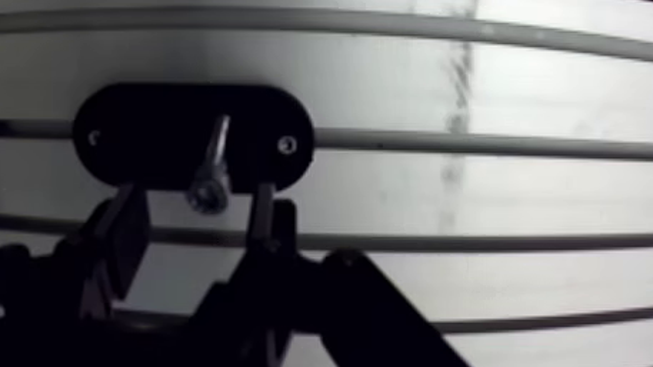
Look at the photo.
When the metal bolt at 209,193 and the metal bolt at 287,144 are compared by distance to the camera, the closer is the metal bolt at 209,193.
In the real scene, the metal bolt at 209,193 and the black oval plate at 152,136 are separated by 5.4 centimetres, point to point.
